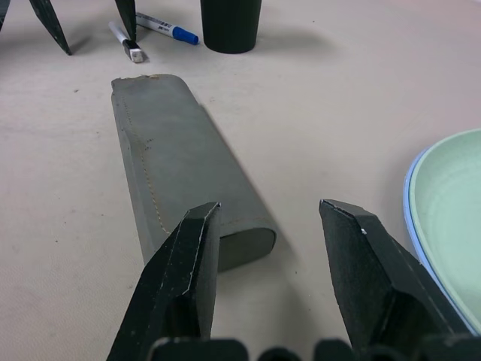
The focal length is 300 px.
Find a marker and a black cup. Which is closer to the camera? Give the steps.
Marker: at (147, 22), depth ≈ 32.7 cm
Black cup: at (229, 20), depth ≈ 28.4 cm
Comparison: 28.4 < 32.7
Closer: black cup
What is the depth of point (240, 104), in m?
0.237
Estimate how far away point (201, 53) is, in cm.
30.0
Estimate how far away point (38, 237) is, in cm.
14.7
